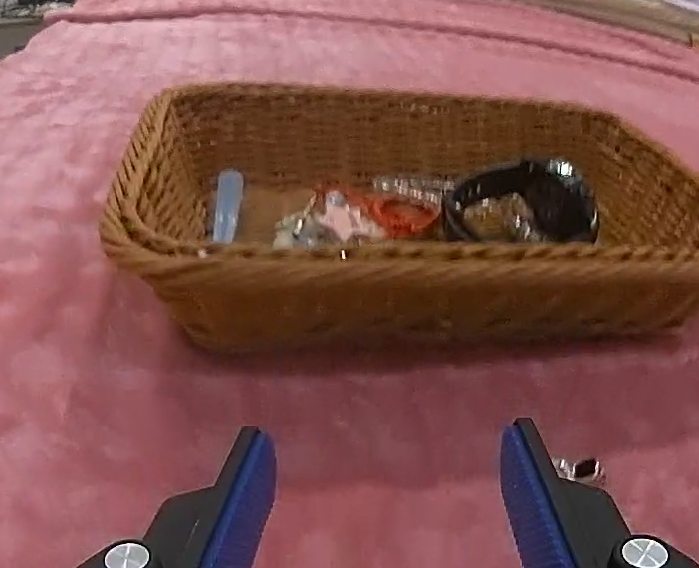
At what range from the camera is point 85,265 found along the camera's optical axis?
277 mm

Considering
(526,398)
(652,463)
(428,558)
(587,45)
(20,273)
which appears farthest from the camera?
(587,45)

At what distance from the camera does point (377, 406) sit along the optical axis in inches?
8.77

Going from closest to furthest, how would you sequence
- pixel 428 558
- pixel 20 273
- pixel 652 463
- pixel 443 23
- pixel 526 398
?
pixel 428 558 < pixel 652 463 < pixel 526 398 < pixel 20 273 < pixel 443 23

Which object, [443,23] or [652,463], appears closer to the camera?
[652,463]

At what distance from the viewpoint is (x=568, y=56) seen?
90.1 cm

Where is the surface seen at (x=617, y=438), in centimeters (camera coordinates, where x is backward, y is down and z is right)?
(-21.5, 6.0, 10.3)

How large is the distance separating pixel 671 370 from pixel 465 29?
79.0cm

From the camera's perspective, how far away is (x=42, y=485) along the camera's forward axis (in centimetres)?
17.3

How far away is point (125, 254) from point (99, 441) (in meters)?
0.064

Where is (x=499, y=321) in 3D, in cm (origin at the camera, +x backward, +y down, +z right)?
(-23.8, 1.5, 5.9)

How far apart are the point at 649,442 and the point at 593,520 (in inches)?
6.07

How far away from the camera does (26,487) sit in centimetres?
17.2

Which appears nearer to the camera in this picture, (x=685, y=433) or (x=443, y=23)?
(x=685, y=433)

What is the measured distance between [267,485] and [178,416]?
0.336ft

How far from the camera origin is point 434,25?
0.897 metres

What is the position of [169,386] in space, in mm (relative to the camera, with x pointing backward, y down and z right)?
(-219, 38, -67)

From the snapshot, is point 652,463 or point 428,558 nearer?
point 428,558

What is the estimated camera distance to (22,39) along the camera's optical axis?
1.406 m

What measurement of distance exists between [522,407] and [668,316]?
0.091m

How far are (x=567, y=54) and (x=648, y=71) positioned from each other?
16.5cm

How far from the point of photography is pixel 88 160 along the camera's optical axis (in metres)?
0.379

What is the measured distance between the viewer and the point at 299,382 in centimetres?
22.9
